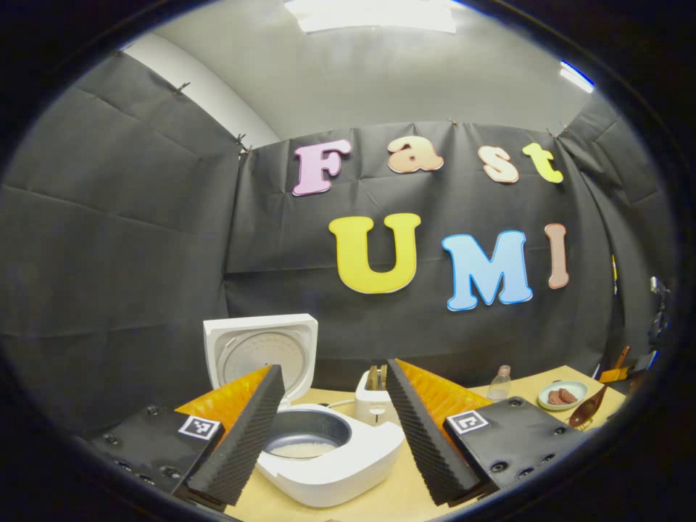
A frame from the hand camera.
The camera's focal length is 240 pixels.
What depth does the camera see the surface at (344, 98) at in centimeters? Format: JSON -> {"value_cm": 207.1}
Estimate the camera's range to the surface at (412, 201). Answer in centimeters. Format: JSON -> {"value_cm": 90.1}
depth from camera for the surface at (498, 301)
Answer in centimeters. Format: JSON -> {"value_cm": 74.5}
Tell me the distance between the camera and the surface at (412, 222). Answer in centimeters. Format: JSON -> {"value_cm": 86.5}
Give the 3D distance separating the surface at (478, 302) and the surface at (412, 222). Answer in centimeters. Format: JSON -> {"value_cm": 43.5}
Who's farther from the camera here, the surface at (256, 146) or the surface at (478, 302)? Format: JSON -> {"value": "surface at (256, 146)"}
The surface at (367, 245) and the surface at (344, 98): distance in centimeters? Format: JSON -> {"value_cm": 238.3}
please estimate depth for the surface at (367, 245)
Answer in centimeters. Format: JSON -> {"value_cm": 90.1}
